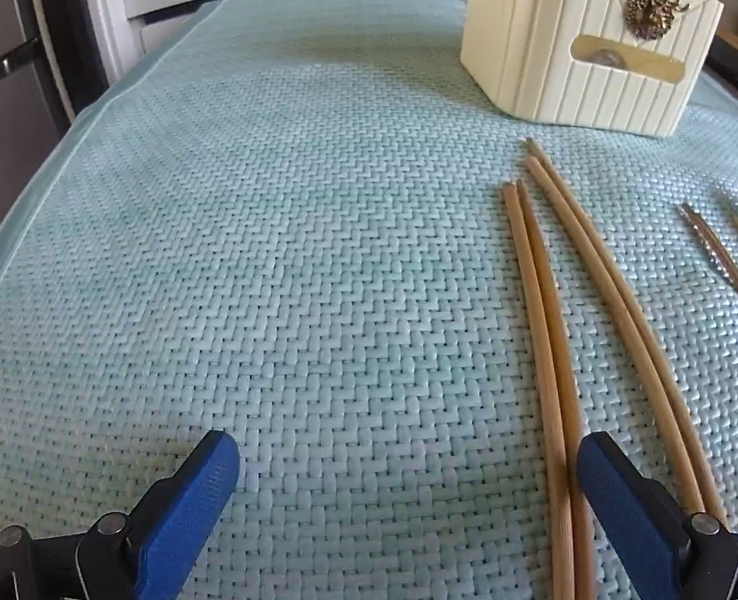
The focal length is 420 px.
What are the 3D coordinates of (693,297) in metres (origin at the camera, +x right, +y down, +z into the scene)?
(0.146, -0.003, 0.146)

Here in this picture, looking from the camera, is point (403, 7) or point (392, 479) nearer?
point (392, 479)

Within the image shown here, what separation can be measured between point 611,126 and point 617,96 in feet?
0.08

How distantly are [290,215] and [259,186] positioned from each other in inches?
1.20

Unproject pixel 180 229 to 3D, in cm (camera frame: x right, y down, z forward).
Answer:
(-8.9, -3.3, 17.9)

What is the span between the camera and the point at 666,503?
0.209ft

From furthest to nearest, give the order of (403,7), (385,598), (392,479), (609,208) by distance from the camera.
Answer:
(403,7)
(609,208)
(392,479)
(385,598)

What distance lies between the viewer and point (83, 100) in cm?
58.2

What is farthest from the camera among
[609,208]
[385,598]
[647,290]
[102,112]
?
[102,112]

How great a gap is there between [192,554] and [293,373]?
6.8 centimetres

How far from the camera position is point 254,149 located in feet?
0.72

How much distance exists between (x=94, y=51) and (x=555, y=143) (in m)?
0.75

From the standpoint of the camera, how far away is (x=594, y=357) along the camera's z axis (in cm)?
13.4

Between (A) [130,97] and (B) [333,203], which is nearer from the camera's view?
(B) [333,203]

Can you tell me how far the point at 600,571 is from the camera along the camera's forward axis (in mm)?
88

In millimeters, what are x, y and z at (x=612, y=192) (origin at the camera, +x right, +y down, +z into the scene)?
(129, -59, 191)

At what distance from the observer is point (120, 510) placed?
0.340 feet

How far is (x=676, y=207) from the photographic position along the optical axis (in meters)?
0.19

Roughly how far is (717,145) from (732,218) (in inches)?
4.86

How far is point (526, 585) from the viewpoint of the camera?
8.9cm

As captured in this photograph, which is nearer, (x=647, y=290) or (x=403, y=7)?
(x=647, y=290)

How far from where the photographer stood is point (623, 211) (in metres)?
0.18

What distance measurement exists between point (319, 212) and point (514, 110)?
0.15 meters
